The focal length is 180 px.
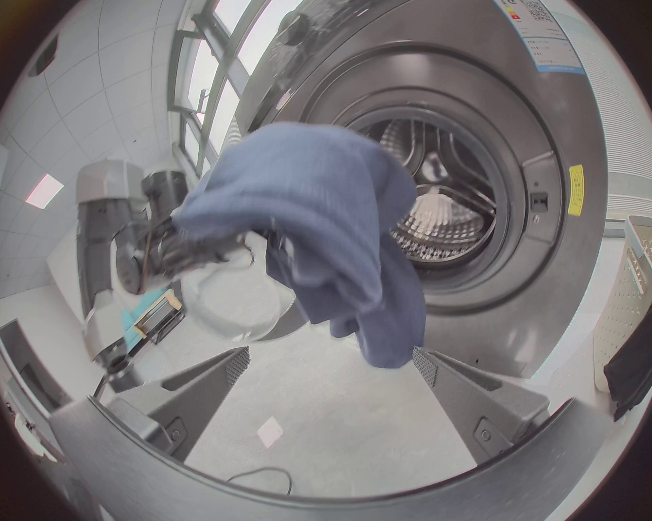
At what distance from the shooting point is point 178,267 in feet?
0.510

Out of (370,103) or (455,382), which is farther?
(370,103)

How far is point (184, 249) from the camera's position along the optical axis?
0.495 ft

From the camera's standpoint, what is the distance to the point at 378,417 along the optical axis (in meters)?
0.373

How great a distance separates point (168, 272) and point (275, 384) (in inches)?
26.64

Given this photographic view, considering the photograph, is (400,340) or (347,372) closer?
(400,340)

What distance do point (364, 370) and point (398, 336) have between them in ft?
1.281

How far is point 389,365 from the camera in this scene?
0.250 m

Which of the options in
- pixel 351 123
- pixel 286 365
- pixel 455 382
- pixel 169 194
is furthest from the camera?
pixel 286 365

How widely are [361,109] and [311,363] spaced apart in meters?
0.765

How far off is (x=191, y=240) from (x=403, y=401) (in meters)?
0.586

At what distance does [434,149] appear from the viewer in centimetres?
35.5

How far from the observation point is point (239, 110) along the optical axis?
300mm

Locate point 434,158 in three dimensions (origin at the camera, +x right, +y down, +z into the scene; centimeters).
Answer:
(28.0, -26.3, 37.2)

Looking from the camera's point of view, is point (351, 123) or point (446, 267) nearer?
point (351, 123)

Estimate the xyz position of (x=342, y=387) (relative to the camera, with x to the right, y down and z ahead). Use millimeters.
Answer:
(54, 418, 500)

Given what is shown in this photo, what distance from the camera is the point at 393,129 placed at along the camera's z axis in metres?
0.407

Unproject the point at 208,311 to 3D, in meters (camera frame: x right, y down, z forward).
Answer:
(-0.322, 0.140, 0.417)

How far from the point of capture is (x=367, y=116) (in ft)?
0.606

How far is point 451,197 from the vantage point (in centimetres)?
42.0

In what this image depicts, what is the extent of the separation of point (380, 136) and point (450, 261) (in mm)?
406

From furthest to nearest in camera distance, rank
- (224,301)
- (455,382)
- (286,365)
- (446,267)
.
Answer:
(286,365) > (224,301) > (446,267) > (455,382)

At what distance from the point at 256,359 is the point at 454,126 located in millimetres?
1037
